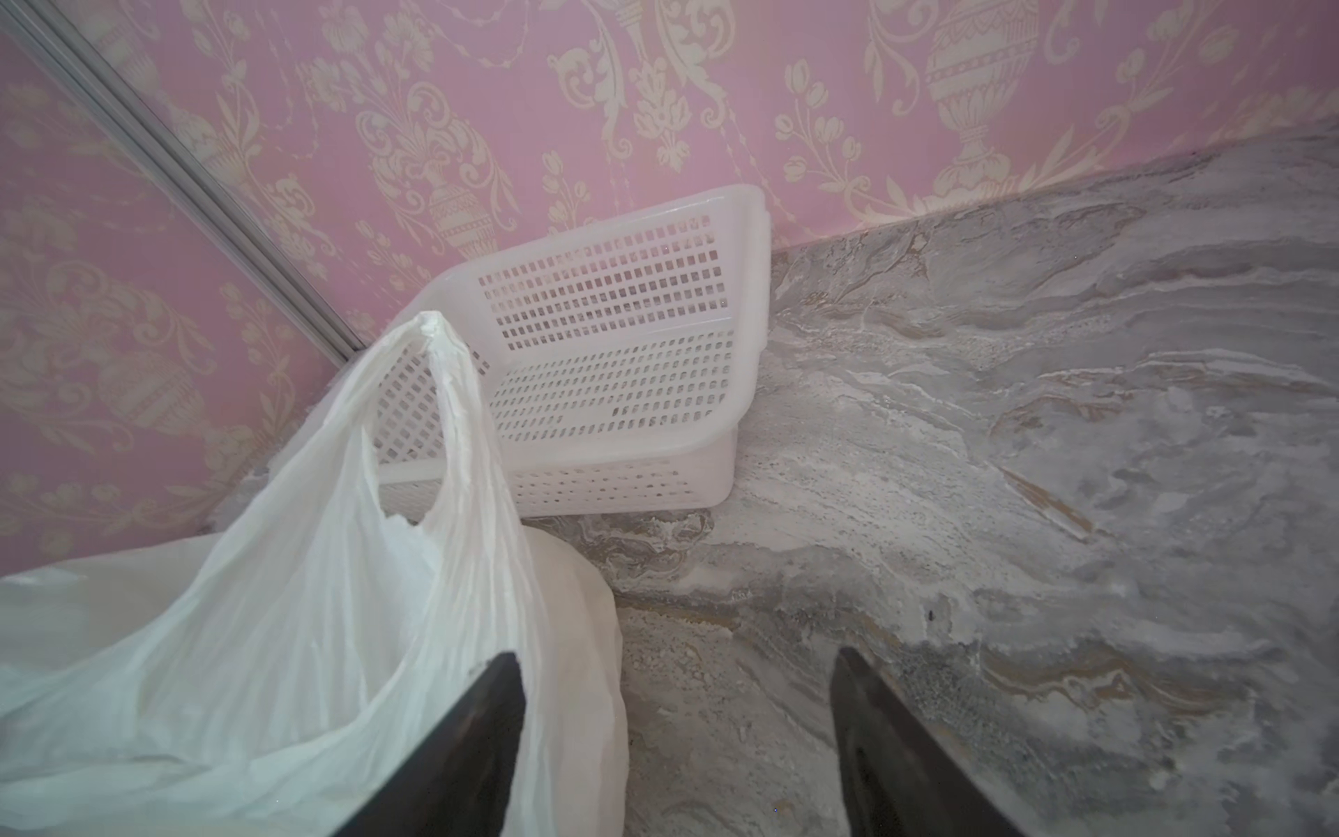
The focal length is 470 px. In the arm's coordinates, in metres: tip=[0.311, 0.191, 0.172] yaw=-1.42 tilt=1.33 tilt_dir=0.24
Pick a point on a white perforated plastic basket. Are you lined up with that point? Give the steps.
White perforated plastic basket: pixel (611, 323)
Spot straight below the gripper: (804, 829)
Offset right in the picture ≈ -0.111 m
Offset up in the picture ≈ 0.377 m
Picture right, in the arm's axes = (cos(yaw), sin(yaw)) = (cos(-1.42), sin(-1.42)) = (0.150, -0.989)
Picture up, in the arm's axes = (-sin(yaw), cos(yaw)) = (0.989, 0.150)
Move = offset right · picture right + offset up · picture up = -0.111 · (0.150, -0.989) + 0.377 · (0.989, 0.150) = (0.356, 0.166) m
New position = tip + move = (0.311, 0.191) + (0.356, 0.166) = (0.667, 0.357) m
Length of the move = √(0.356² + 0.166²) = 0.393 m
Lined up (within 0.02 m)? 0.393 ≥ 0.02, so no
